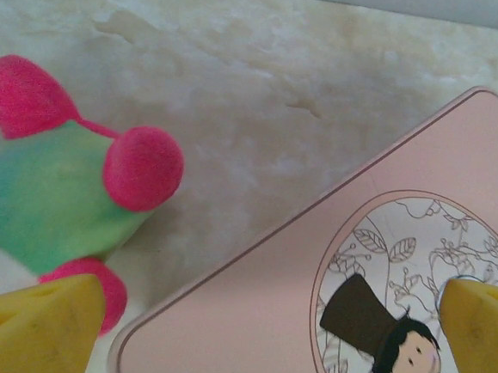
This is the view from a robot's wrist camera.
1. My fingers vs the plush toy at (81, 183): how far apart, left to right (m)? Just the number. Use signs: + is left.
+0.092
